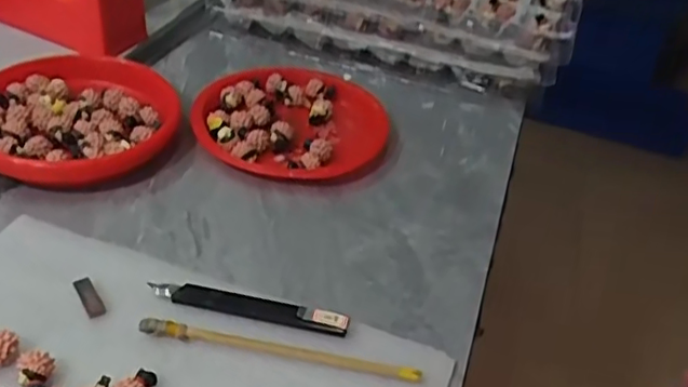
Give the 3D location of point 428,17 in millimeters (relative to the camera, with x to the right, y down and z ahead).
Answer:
(98, -204, 762)

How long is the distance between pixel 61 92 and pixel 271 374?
0.373 meters

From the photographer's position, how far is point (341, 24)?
0.792 m

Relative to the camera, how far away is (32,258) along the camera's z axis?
477 millimetres

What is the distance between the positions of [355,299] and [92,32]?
0.456m

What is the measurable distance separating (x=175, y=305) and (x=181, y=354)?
0.041 metres

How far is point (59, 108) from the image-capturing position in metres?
0.590

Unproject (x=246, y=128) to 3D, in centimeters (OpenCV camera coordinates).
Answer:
(-9.4, -6.3, 63.0)

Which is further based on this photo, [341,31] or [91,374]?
[341,31]

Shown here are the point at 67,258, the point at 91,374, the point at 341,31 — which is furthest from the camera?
the point at 341,31

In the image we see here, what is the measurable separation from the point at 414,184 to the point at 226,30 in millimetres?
367

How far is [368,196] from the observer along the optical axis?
0.575 meters

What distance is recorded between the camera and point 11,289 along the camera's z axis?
451mm

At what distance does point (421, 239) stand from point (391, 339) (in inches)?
4.53

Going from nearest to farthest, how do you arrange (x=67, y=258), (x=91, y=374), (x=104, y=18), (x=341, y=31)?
(x=91, y=374) → (x=67, y=258) → (x=104, y=18) → (x=341, y=31)

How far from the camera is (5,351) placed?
0.392 metres

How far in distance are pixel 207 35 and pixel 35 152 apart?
1.099ft

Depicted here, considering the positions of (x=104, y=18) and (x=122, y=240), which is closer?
(x=122, y=240)

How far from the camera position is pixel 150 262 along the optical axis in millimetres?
483

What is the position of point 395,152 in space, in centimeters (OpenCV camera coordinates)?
(5.1, -4.0, 64.4)

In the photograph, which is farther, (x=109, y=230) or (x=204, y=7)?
(x=204, y=7)

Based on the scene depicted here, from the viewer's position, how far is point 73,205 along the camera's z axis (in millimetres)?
533

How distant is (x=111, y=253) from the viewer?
1.595 feet
